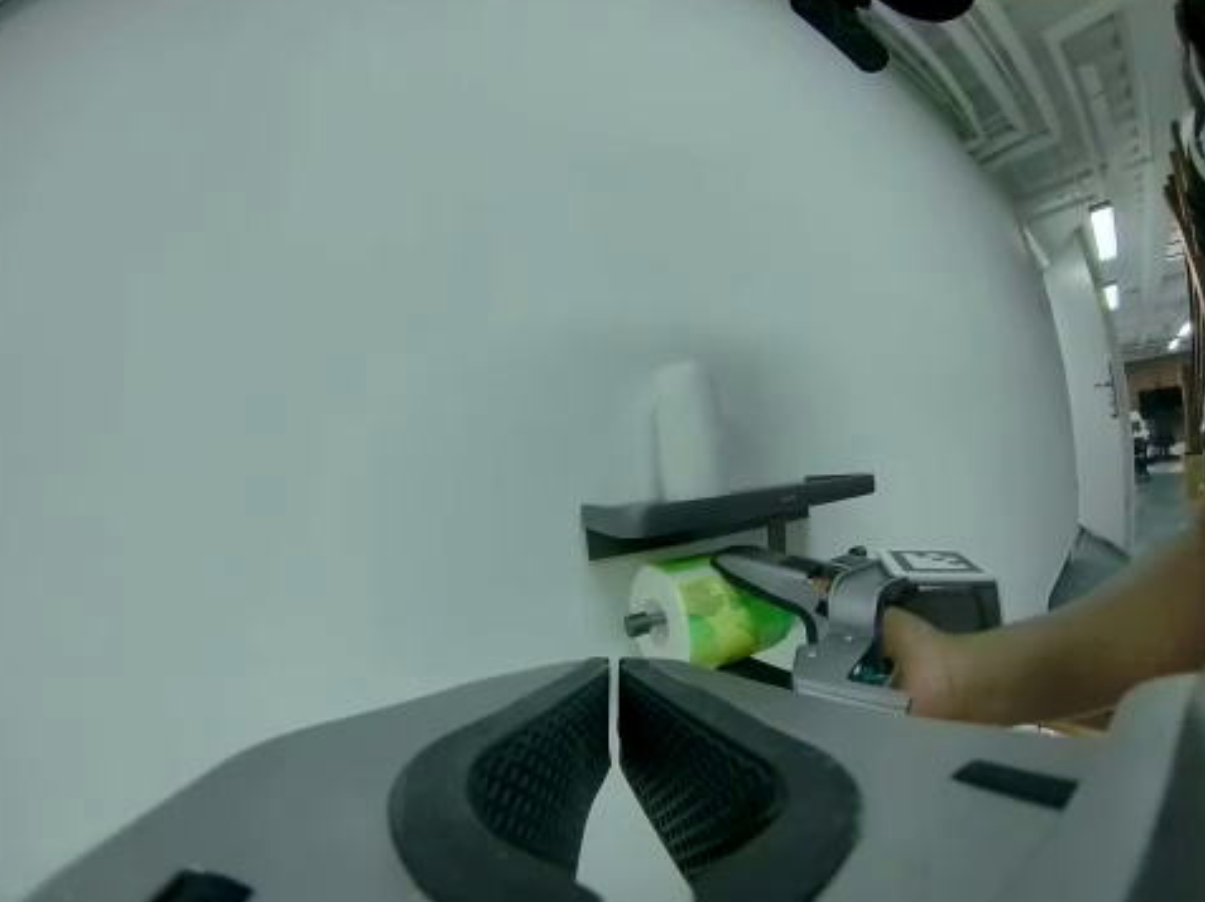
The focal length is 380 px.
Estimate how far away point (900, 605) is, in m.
0.188
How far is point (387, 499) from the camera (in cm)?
24.5
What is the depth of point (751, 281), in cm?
38.1
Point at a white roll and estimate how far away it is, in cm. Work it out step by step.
Pixel: (685, 392)
Opposite edges: (654, 433), (720, 427)
Span in the image = √((720 - 654)² + (433 - 427)²) = 66 px
Actual span ≈ 5.6 cm
Distance = focal length × actual span / span in the image = 380 × 5.6 / 66 = 32.2 cm
